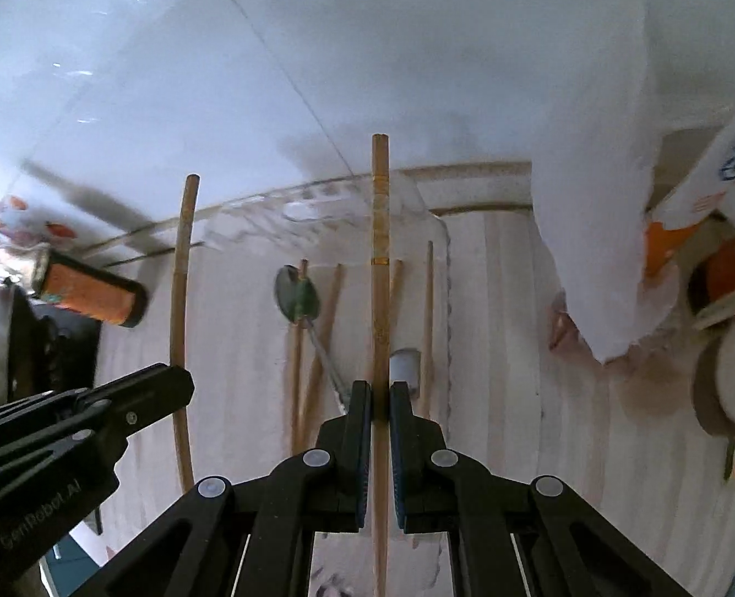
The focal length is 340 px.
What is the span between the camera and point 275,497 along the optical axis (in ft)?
0.208

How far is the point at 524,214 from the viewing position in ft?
0.832

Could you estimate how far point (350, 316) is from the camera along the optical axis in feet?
0.904

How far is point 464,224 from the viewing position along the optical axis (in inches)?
10.50

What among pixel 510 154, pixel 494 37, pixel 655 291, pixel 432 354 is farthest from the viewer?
pixel 432 354

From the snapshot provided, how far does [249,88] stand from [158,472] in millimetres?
384

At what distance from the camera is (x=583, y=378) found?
8.23 inches

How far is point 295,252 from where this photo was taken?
1.013 ft

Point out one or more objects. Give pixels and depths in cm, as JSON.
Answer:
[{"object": "can", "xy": [90, 291], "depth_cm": 29.2}, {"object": "marked spoon", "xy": [297, 294], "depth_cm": 27.8}, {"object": "tray", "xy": [445, 283], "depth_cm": 26.0}]

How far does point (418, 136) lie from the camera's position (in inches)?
7.83

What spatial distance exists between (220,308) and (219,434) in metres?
0.125

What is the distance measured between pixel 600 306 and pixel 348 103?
0.176 meters

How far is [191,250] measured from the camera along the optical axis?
0.361 m

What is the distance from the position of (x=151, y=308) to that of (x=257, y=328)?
0.576ft

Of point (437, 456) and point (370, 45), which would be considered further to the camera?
point (370, 45)

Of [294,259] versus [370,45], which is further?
[294,259]

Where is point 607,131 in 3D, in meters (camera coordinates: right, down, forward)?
(0.099, -0.071, 0.103)

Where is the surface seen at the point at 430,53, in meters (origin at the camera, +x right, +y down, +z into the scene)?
(0.029, -0.121, 0.134)
